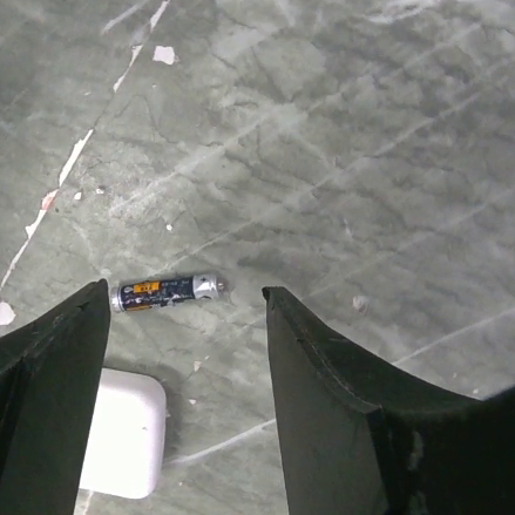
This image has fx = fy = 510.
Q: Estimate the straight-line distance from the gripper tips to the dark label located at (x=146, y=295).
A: ~4.3 centimeters
